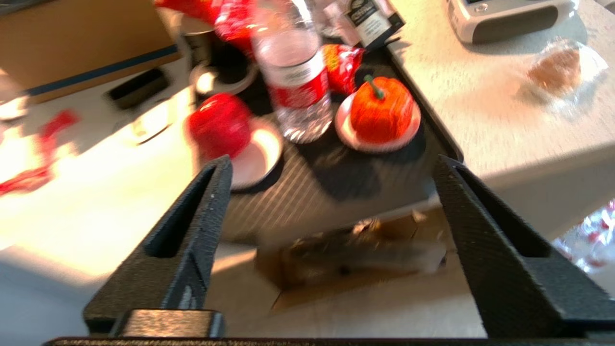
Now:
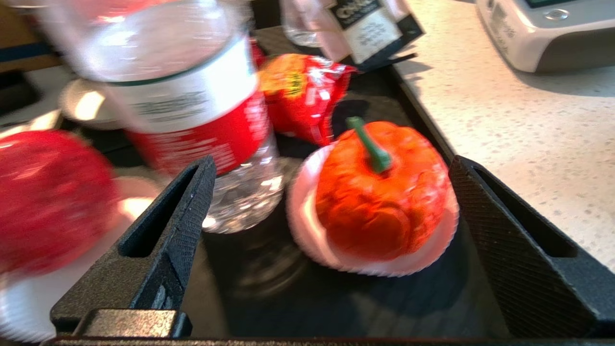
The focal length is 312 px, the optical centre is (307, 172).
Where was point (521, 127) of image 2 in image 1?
[461, 76]
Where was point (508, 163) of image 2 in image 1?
[451, 96]
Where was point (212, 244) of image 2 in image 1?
[300, 146]
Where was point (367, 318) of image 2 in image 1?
[379, 168]
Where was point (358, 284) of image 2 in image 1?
[373, 156]
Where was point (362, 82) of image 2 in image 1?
[369, 57]
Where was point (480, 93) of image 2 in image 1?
[440, 58]
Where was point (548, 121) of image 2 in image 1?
[477, 72]
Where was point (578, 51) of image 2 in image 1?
[495, 29]
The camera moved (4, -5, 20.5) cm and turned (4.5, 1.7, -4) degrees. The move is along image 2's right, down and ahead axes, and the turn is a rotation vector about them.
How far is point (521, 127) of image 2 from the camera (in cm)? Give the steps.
Same point in image 1: (461, 76)
Lens distortion: small
Without the rotation = (461, 76) rotated by (-4.5, -1.7, 4) degrees = (452, 114)
Parallax in x = 452 - 521 = -69 px
Pixels from centre = 452 - 307 = 145 px
Depth = (focal length × move right - pixels from centre × move ahead) / parallax = (312 × 4 - 145 × 20.5) / (-69) = (1248 - 2972.5) / (-69) = -1724.5 / (-69) = 25.0 cm
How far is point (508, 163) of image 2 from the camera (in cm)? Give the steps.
Same point in image 1: (451, 96)
Lens distortion: small
Without the rotation = (451, 96) rotated by (-4.5, -1.7, 4) degrees = (442, 132)
Parallax in x = 442 - 508 = -66 px
Pixels from centre = 442 - 307 = 135 px
Depth = (focal length × move right - pixels from centre × move ahead) / parallax = (312 × 4 - 135 × 20.5) / (-66) = (1248 - 2767.5) / (-66) = -1519.5 / (-66) = 23.0 cm
